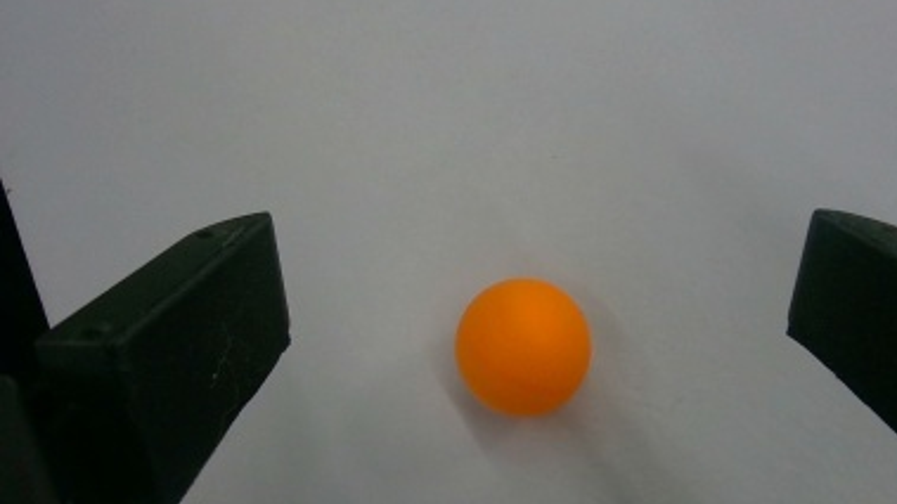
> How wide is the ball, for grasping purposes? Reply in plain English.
Approximately 3.9 cm.
